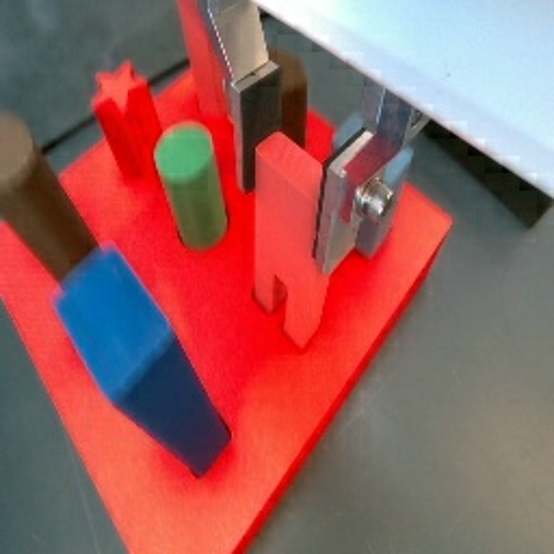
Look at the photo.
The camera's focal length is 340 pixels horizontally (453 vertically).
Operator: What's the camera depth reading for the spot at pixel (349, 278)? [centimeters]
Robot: Its depth is about 20.7 cm.
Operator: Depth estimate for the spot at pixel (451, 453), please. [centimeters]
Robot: 21.1 cm, roughly.
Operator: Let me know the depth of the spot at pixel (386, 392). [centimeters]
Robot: Somewhere near 22.8 cm.
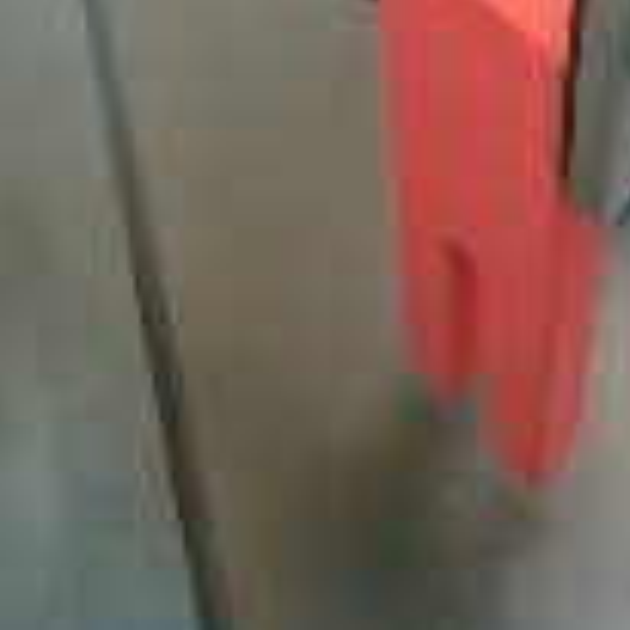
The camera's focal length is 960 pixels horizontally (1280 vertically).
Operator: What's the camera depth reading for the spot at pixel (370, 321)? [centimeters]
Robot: Its depth is about 25.7 cm.
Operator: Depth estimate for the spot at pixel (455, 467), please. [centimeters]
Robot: 23.5 cm, roughly.
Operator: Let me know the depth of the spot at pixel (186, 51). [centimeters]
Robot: Somewhere near 31.1 cm.
